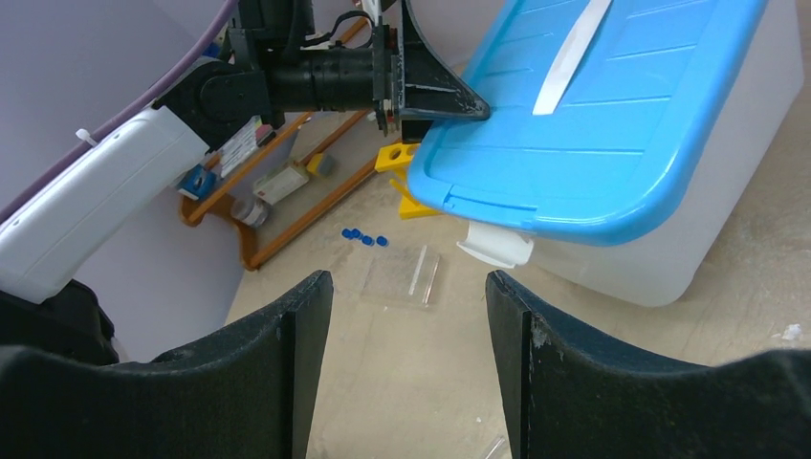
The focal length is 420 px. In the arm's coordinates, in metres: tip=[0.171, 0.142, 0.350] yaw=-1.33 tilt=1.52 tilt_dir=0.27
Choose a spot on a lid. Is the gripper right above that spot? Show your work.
Lid: at (573, 174)
Going straight down, the gripper lands at: (615, 429)
Offset right in the image ≈ 0.052 m (measured in the arm's xy plane; from this camera angle, the point appears left of the landing spot)
Offset up in the image ≈ 0.119 m
Image right, in the arm's axes = (cos(yaw), sin(yaw)) = (cos(-1.33), sin(-1.33)) = (0.238, -0.971)
Image up, in the arm's axes = (-sin(yaw), cos(yaw)) = (0.971, 0.238)
Move = offset right * image right + offset up * image up = 0.052 * (0.238, -0.971) + 0.119 * (0.971, 0.238) = (0.128, -0.022) m
Goal = tip + move = (0.171, 0.142) + (0.128, -0.022) = (0.299, 0.120) m
Length of the move = sqrt(0.128^2 + (-0.022)^2) = 0.130 m
Lined up (within 0.02 m)? 0.130 >= 0.02, so no
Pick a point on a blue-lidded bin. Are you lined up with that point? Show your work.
Blue-lidded bin: at (595, 186)
Going straight down, the gripper lands at: (615, 429)
Offset right in the image ≈ 0.062 m (measured in the arm's xy plane; from this camera angle, the point appears left of the landing spot)
Offset up in the image ≈ 0.101 m
Image right, in the arm's axes = (cos(yaw), sin(yaw)) = (cos(-1.33), sin(-1.33)) = (0.238, -0.971)
Image up, in the arm's axes = (-sin(yaw), cos(yaw)) = (0.971, 0.238)
Move = offset right * image right + offset up * image up = 0.062 * (0.238, -0.971) + 0.101 * (0.971, 0.238) = (0.113, -0.036) m
Goal = tip + move = (0.171, 0.142) + (0.113, -0.036) = (0.284, 0.106) m
Length of the move = sqrt(0.113^2 + (-0.036)^2) = 0.119 m
Lined up (within 0.02 m)? 0.119 >= 0.02, so no
